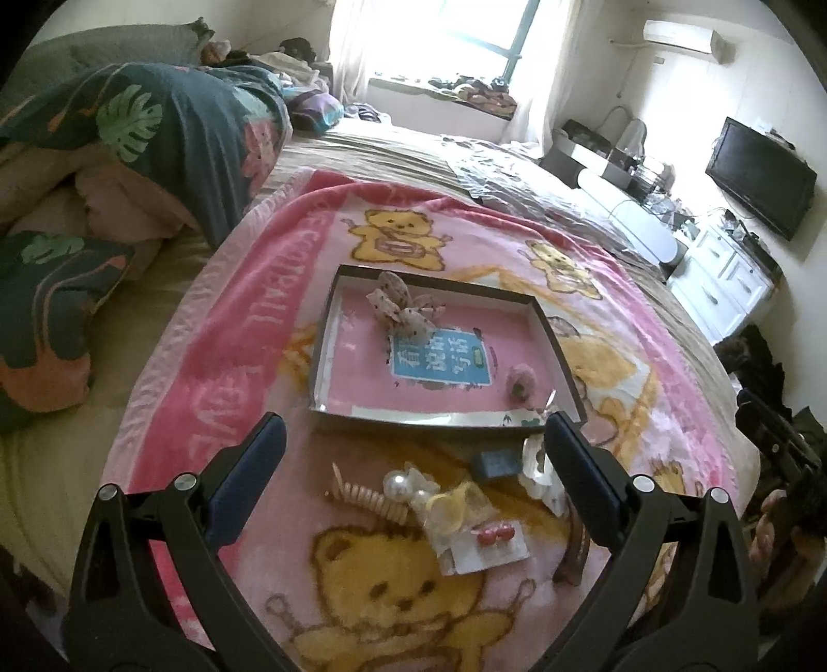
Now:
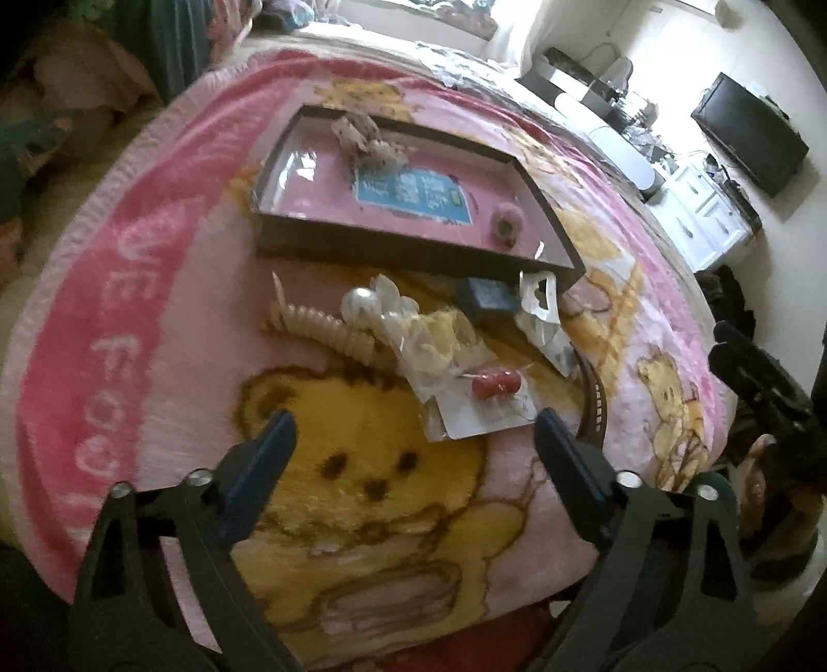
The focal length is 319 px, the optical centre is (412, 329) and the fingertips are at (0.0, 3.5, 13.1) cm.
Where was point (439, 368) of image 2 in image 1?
[452, 532]
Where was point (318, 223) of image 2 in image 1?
[363, 419]
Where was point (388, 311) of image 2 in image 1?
[418, 491]
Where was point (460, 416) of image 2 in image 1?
[467, 558]
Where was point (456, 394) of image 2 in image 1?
[465, 543]
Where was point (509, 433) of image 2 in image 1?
[504, 567]
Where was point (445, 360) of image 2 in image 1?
[456, 526]
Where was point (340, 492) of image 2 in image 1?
[381, 605]
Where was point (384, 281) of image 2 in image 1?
[414, 470]
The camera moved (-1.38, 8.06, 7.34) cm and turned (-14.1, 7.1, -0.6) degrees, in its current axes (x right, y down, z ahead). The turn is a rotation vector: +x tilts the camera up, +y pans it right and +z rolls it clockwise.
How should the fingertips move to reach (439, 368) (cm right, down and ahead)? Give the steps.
Same point in image 1: (452, 532)
Lens distortion: too large to triangulate
Depth by eye ≈ 17.2 cm
Right of the camera = (x − centre x) × depth ÷ focal length = (439 − 412) × 17.2 ÷ 319 = 1.5 cm
Down from the camera = (y − centre y) × depth ÷ focal length = (368 − 329) × 17.2 ÷ 319 = 2.1 cm
From the fingertips = (right, down, depth) − fingertips = (1.5, 2.1, 17.2) − (0.0, 3.5, 13.1) = (1.5, -1.4, 4.1) cm
Between the fingers? no
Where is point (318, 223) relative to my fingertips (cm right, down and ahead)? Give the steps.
Same point in image 1: (363, 419)
Lens distortion: too large to triangulate
Depth by eye ≈ 19.4 cm
Right of the camera ≈ -6.1 cm
Down from the camera ≈ -7.0 cm
From the fingertips = (right, down, depth) − fingertips = (-6.1, -7.0, 19.4) − (0.0, 3.5, 13.1) = (-6.1, -10.5, 6.3) cm
Between the fingers? no
